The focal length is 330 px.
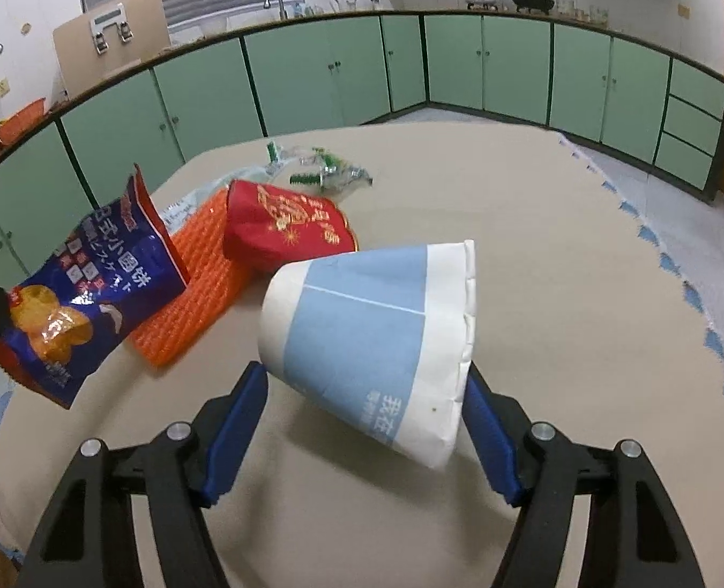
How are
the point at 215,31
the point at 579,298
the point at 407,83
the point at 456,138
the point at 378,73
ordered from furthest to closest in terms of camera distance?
the point at 407,83 > the point at 378,73 > the point at 215,31 > the point at 456,138 > the point at 579,298

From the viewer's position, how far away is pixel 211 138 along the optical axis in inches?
48.90

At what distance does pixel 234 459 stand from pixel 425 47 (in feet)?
8.162

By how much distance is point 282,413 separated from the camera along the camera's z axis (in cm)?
14.7

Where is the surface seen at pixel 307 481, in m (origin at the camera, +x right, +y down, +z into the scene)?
(-0.023, 0.079, 0.122)

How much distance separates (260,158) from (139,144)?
3.566ft

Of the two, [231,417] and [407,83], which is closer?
[231,417]

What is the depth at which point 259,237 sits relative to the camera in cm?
17.8

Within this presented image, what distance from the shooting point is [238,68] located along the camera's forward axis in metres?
1.134

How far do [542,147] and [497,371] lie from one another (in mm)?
305

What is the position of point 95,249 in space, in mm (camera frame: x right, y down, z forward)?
(-148, -24, 137)

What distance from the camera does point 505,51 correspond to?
1.442m

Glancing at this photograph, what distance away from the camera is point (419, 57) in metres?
1.820

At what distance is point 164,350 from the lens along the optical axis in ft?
0.559

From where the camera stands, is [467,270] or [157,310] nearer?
[467,270]

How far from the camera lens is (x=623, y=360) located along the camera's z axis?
13.3 cm

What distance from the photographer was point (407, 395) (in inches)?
3.77

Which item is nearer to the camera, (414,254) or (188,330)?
(414,254)

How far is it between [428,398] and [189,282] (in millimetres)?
165

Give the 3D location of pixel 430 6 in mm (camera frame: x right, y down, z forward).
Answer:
(557, -2332, 1864)

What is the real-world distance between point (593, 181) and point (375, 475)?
318 millimetres

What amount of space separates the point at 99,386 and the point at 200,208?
5.93 inches

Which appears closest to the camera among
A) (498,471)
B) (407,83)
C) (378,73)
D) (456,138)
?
(498,471)
